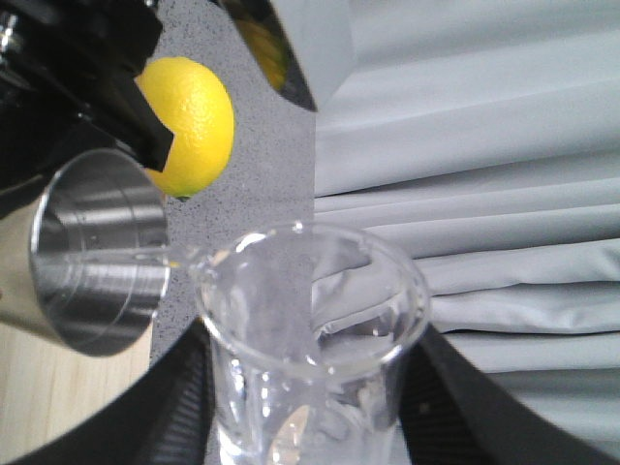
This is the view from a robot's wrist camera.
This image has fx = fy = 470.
Of the two, pixel (289, 89) and pixel (105, 210), the one nearest the camera is pixel (105, 210).
The camera is separated from pixel (438, 80) by 672mm.
The estimated depth of pixel (314, 208) from the camera is 662mm.
The camera is separated from pixel (538, 231) by 542mm.
In camera coordinates, pixel (346, 450) has a depth of 130mm.
The distance between the camera and pixel (604, 290) comes out to 518mm.
